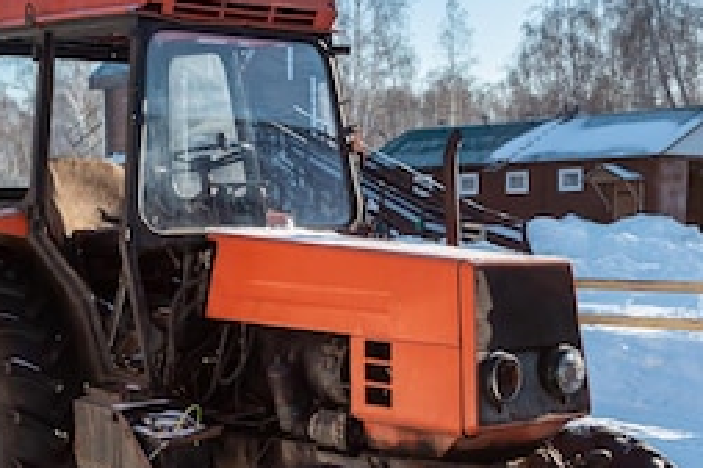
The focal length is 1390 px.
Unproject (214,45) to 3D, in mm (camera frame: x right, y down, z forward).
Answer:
(-527, -720, 5371)

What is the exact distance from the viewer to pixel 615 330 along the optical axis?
1468 cm

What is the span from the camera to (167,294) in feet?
17.1

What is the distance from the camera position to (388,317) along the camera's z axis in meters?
4.38

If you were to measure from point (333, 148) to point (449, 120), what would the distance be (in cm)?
5360

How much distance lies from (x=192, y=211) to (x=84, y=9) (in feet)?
2.92

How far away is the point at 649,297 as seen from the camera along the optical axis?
2060 centimetres

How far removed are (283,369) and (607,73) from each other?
4470 centimetres

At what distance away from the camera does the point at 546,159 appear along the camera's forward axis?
3667 centimetres

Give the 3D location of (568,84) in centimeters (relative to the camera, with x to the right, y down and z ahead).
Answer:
(771, -529, 5002)

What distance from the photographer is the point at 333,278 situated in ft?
14.9

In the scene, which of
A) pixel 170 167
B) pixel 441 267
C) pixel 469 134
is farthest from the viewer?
pixel 469 134

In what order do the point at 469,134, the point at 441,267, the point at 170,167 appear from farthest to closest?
the point at 469,134
the point at 170,167
the point at 441,267

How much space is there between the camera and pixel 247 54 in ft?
17.9

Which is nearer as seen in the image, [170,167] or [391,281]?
[391,281]

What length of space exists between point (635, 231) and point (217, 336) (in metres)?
26.5

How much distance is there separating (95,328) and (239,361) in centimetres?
62

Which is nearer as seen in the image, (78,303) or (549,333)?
(549,333)

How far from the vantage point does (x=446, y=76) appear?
188 feet

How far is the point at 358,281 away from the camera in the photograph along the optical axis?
4.48 m

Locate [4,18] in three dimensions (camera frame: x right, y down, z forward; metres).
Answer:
(-1.43, -0.89, 5.74)

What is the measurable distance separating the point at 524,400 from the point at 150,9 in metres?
2.02

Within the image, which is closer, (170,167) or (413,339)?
(413,339)
